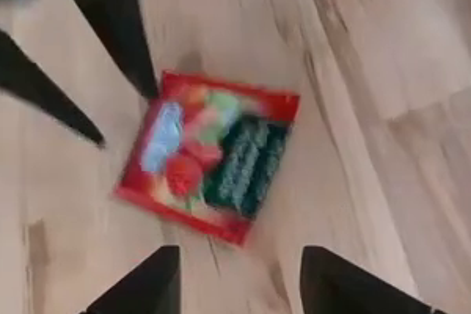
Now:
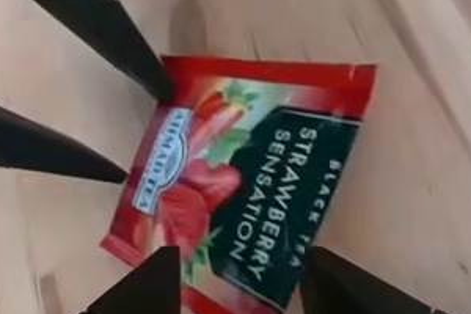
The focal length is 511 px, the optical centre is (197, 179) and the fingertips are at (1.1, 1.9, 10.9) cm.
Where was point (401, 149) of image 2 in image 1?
[309, 156]
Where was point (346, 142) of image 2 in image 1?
[284, 137]
